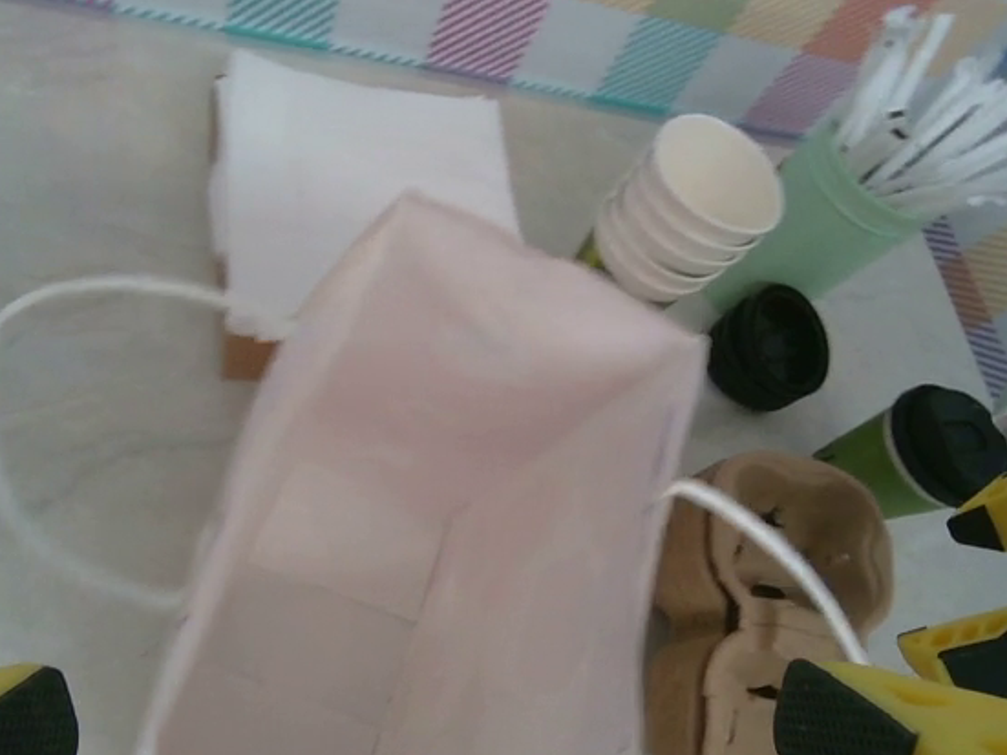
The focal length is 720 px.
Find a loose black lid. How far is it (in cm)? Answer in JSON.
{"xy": [768, 346], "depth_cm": 56.9}
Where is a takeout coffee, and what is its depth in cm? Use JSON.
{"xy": [938, 446], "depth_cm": 46.6}
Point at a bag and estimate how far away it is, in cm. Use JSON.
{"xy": [448, 593], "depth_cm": 41.5}
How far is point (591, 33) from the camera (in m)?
0.640
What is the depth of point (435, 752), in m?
0.333
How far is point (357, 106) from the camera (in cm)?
50.6
